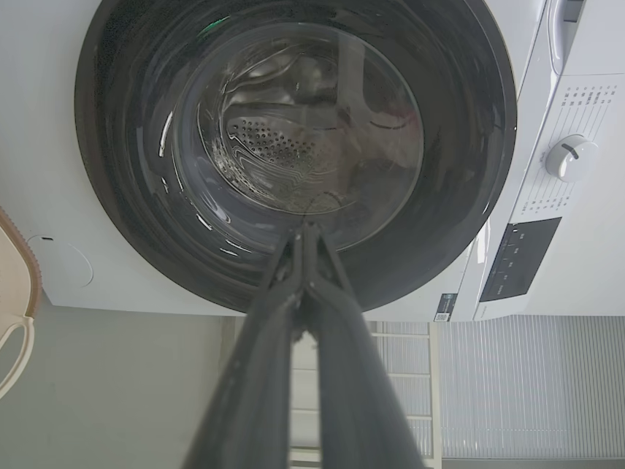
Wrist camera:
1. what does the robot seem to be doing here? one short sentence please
it seems to be reaching toward the front of a washing machine, maybe to work its door.
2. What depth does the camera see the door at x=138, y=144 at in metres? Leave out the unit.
0.418
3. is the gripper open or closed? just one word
closed
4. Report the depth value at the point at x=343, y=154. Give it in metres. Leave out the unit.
0.486
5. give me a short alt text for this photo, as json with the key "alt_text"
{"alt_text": "a gripper in front of a white front-loading washing machine with a dark round door, seen sideways"}
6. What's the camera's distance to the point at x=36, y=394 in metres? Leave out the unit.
0.652
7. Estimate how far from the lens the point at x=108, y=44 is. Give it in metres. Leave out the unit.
0.351
